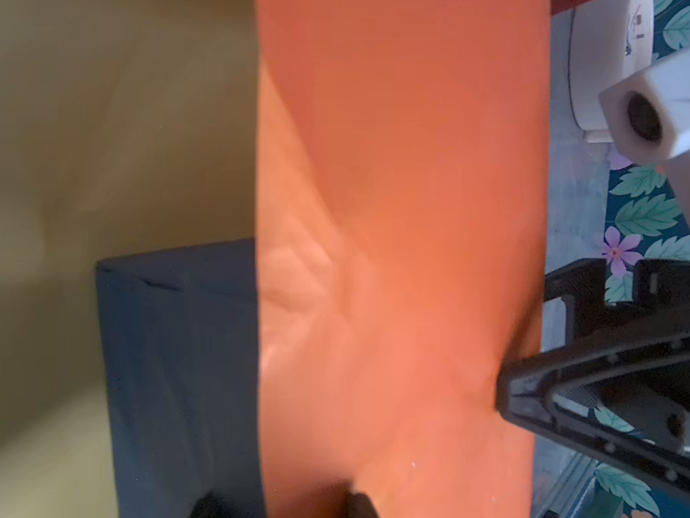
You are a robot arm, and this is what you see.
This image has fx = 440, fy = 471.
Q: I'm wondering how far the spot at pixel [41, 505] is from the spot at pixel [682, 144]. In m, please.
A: 0.227 meters.
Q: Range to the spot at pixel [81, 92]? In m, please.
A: 0.101 meters.
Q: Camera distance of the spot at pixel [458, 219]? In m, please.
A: 0.117 meters.
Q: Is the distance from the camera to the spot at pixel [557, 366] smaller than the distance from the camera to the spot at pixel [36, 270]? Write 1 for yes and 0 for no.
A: 0
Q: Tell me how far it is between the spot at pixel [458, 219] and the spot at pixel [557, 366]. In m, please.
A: 0.067 meters.
